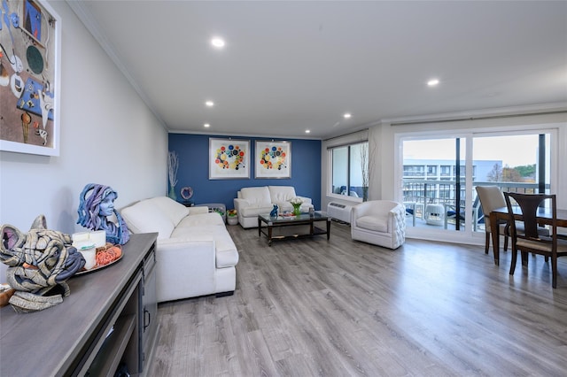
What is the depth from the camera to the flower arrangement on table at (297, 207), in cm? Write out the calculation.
Edges: (296, 197), (296, 215)
Actual size parallel to the image plane ≈ 36.1 cm
Apparent size = 215 - 197 = 18 px
Focal length ≈ 240 px
Depth = focal length * actual size / apparent size = 240 * 36.1 / 18 = 481.3 cm
